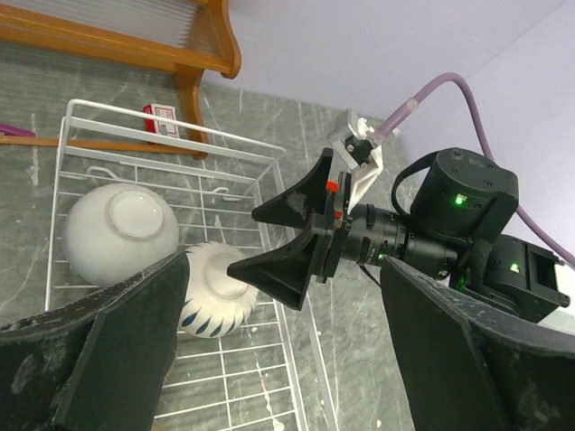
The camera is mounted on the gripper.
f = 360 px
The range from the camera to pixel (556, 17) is 726 mm.
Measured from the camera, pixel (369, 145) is 276 mm away.
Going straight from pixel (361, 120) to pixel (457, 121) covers 726 mm.
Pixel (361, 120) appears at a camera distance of 290 mm.
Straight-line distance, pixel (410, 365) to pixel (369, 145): 191 mm.
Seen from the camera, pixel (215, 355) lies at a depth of 440 mm.
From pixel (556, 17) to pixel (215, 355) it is 913 mm.
